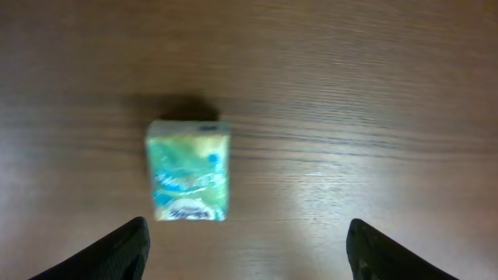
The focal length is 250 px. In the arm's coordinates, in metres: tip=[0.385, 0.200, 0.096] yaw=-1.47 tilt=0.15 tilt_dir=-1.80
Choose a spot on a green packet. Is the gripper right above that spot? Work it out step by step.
Green packet: at (187, 145)
Where the gripper would land: (229, 134)
Offset right in the image ~ -0.027 m
Offset up in the image ~ 0.000 m
Image right, in the arm's axes = (cos(yaw), sin(yaw)) = (cos(-1.47), sin(-1.47)) = (0.101, -0.995)
Image up, in the arm's axes = (-sin(yaw), cos(yaw)) = (0.995, 0.101)
Move = offset right * image right + offset up * image up = -0.027 * (0.101, -0.995) + 0.000 * (0.995, 0.101) = (-0.003, 0.027) m
Target = tip + move = (0.385, 0.200) + (-0.003, 0.027) = (0.382, 0.227) m
Length of the move = sqrt((-0.003)**2 + 0.027**2) = 0.027 m
Lined up (within 0.02 m)? 0.027 >= 0.02, so no
